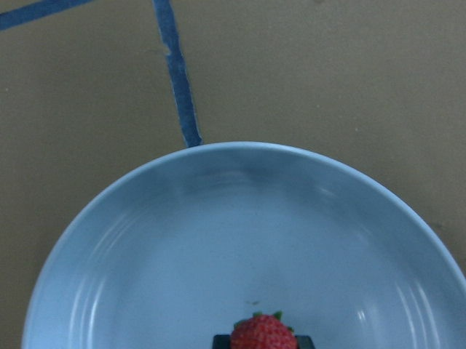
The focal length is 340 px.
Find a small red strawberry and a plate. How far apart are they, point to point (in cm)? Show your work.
Small red strawberry: pixel (263, 331), depth ≈ 13.8 cm
Plate: pixel (214, 234), depth ≈ 16.6 cm
Offset in the image plane ≈ 4.1 cm
Depth offset = 16.6 − 13.8 = 2.8 cm
Distance = √(offset in the image plane² + depth offset²) = √(4.1² + 2.8²) = 5.0 cm
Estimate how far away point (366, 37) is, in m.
0.166
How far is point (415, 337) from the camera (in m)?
0.150
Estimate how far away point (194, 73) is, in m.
0.176
